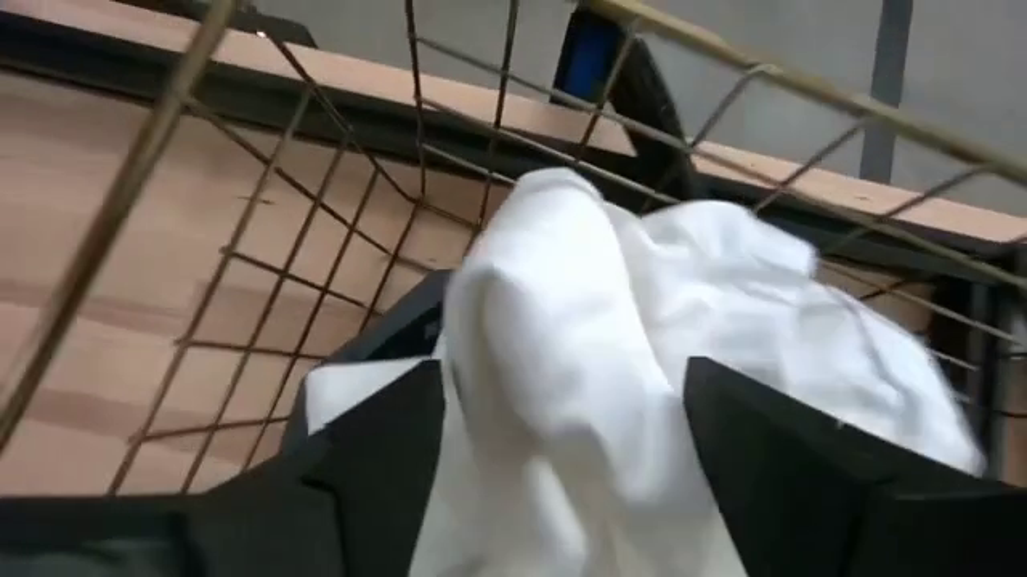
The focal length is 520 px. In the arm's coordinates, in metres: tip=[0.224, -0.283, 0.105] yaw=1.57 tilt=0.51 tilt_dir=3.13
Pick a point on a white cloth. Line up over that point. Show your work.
White cloth: at (644, 353)
Spot straight below the gripper: (573, 376)
Error right in the image ≈ 0.016 m
Error up in the image ≈ 0.005 m
Image right, in the arm's axes = (cos(yaw), sin(yaw)) = (cos(1.57), sin(1.57)) = (0.001, 1.000)
Image up, in the arm's axes = (-sin(yaw), cos(yaw)) = (-1.000, 0.001)
Move = error right × image right + error up × image up = 0.016 × (0.001, 1.000) + 0.005 × (-1.000, 0.001) = (-0.005, 0.016) m
New position = tip + move = (0.224, -0.283) + (-0.005, 0.016) = (0.219, -0.267) m
Distance to move = √((-0.005)² + 0.016²) = 0.017 m
Lined up to begin with (within 0.02 m)? 0.017 < 0.02, so yes
